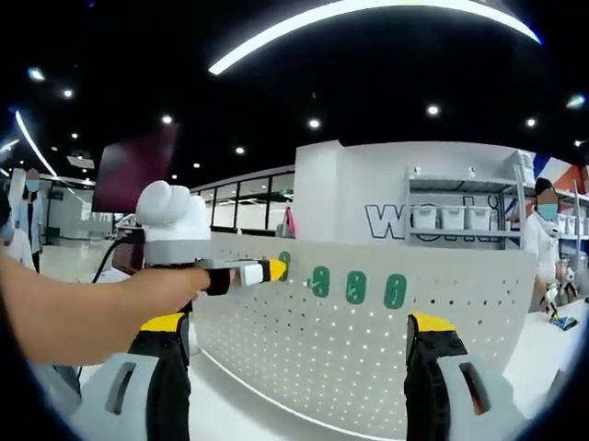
[request] Under 0.54 meters from the camera, the spot at x=301, y=244?
[reply] yep
[request] Distance from camera to the spot at x=444, y=152: does it exceed 3.9 meters?
[reply] nope
[request] How far is the spot at x=326, y=227 from where the picture was taken in m? Round it. Use a full sentence.
[reply] The distance from the camera to the spot at x=326, y=227 comes out to 2.6 meters.
[request] I'd like the distance from the camera to the spot at x=366, y=179. [m] Round it. Use a full sentence.
[reply] From the lens, the spot at x=366, y=179 is about 2.6 meters away.
[request] Verify: the spot at x=241, y=303 has smaller depth from the camera than the spot at x=139, y=266.
[reply] yep
[request] The spot at x=236, y=138 — depth in m? Round it. Use a full sentence.
[reply] The spot at x=236, y=138 is at a depth of 3.6 meters.
